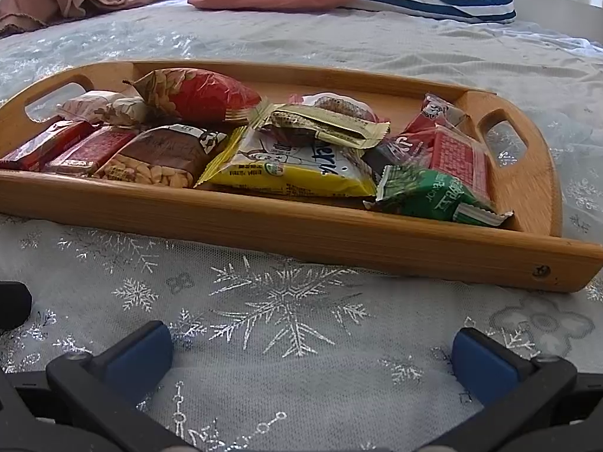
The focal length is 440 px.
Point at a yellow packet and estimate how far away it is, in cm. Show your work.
Pixel: (257, 159)
Edges: (217, 155), (370, 173)
Apparent span = sqrt((370 - 217)^2 + (173 - 155)^2) = 154 px
Actual span ≈ 8.0 cm
Depth = focal length * actual span / apparent span = 440 * 8.0 / 154 = 22.9 cm
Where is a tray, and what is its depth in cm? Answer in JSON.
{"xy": [530, 255], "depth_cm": 16.5}
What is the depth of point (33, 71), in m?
0.47
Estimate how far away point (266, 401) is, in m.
0.12
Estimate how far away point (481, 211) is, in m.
0.18
